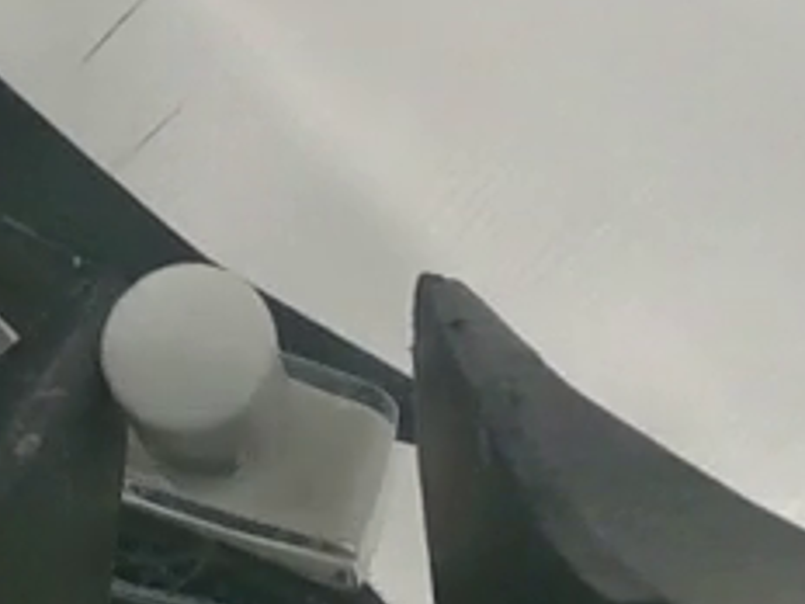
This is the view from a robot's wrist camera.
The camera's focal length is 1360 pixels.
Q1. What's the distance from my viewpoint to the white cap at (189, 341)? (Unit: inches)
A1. 5 in

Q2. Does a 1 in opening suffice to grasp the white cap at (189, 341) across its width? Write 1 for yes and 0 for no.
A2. 1

